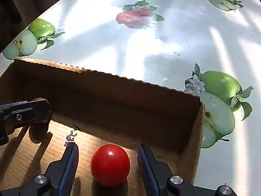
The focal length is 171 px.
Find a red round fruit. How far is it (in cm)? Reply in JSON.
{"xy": [110, 164], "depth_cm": 10.3}
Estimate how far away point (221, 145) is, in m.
0.119
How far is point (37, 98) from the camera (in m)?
0.166
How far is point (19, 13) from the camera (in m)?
1.365
